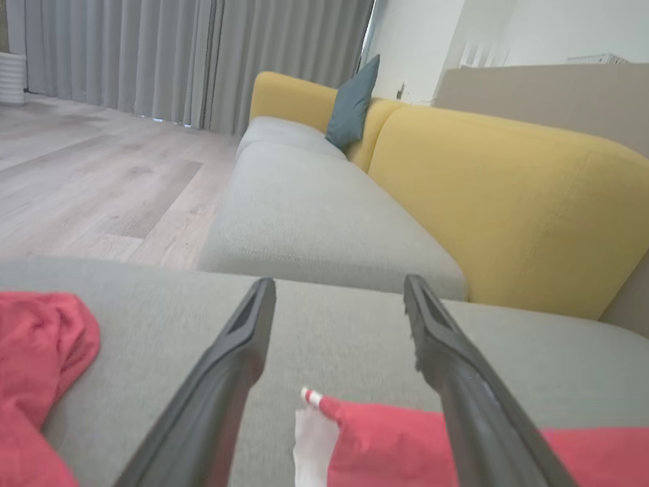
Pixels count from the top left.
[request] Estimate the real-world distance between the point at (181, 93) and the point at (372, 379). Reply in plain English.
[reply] Somewhere around 3.688 m.
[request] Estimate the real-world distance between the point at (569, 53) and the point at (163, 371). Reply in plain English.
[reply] Somewhere around 1.730 m.
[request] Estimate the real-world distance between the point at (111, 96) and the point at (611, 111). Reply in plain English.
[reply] Somewhere around 3.826 m.
